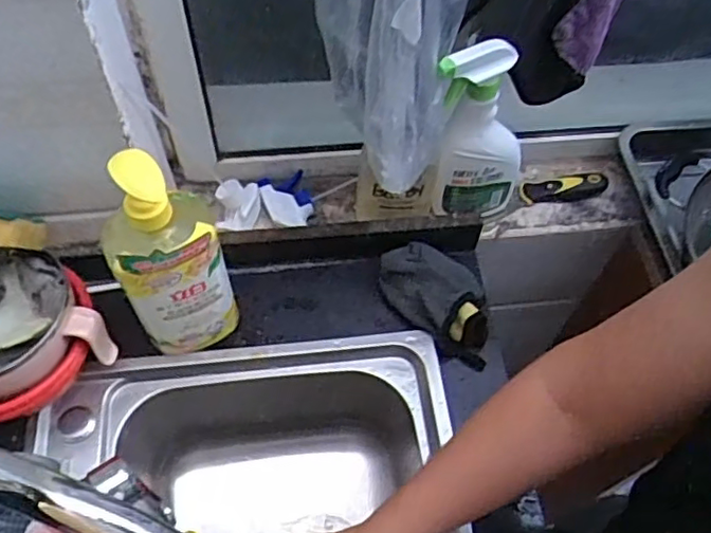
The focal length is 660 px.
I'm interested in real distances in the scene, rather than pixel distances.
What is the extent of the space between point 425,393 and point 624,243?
1.147 feet

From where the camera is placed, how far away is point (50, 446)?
2.155 feet

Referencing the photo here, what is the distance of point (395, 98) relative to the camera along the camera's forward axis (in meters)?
0.60

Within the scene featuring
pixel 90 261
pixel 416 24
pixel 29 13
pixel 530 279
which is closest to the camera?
pixel 29 13

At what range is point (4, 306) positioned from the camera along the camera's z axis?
2.122ft

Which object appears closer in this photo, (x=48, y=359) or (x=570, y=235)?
(x=48, y=359)

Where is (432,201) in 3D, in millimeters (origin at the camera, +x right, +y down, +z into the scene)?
(90, -76, 777)

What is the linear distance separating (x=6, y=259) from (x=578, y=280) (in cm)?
70.8

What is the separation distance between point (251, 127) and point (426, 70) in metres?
0.30

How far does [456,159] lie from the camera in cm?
71.7

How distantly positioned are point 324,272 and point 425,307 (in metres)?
0.13

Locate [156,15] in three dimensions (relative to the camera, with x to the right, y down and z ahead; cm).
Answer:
(-19.0, -23.9, 63.0)

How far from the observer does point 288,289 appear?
2.475 ft

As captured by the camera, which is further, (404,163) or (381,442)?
(381,442)

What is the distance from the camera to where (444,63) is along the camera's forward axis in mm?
607

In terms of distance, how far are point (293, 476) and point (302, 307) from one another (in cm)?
21.4

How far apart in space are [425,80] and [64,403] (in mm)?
480

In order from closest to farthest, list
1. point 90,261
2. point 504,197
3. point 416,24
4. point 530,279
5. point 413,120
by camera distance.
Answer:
1. point 416,24
2. point 413,120
3. point 90,261
4. point 504,197
5. point 530,279

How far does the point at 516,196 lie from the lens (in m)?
0.85

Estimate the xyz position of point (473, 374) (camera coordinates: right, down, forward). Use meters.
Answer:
(0.127, 0.116, 0.711)

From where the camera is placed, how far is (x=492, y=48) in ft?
2.03

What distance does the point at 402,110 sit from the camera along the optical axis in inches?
23.81

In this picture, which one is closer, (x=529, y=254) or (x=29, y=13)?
(x=29, y=13)
